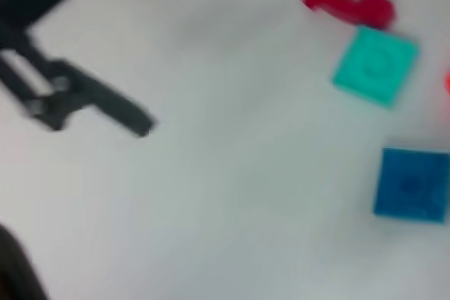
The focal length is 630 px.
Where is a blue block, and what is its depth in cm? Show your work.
Position in the image: (415, 177)
Opposite edges: (380, 181), (449, 188)
Size in pixels = √((449 - 380)² + (188 - 181)²) = 69 px
Real size ≈ 3.1 cm
Distance from the camera = focal length × real size / size in pixels = 630 × 3.1 / 69 = 28.3 cm
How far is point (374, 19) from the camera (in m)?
0.308
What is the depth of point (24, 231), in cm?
35.0
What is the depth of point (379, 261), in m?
0.291
